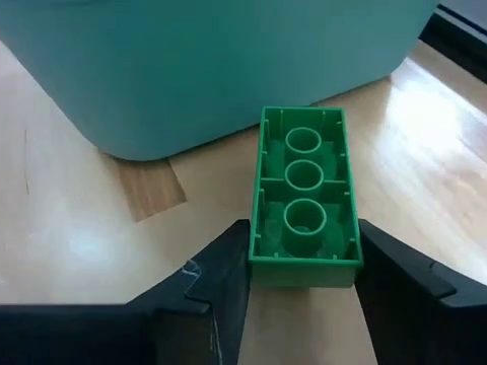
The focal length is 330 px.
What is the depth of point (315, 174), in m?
0.112
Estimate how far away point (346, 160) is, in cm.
11.0
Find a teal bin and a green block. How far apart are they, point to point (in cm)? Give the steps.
Teal bin: at (160, 71), depth ~ 10.5 cm
Green block: at (304, 237), depth ~ 9.4 cm
Gap in the image plane ~ 6.8 cm
Depth gap = 10.5 - 9.4 = 1.1 cm
Total distance = sqrt(gap in the image plane**2 + depth gap**2) = sqrt(6.8**2 + 1.1**2) = 6.9 cm
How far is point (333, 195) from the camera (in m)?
0.108
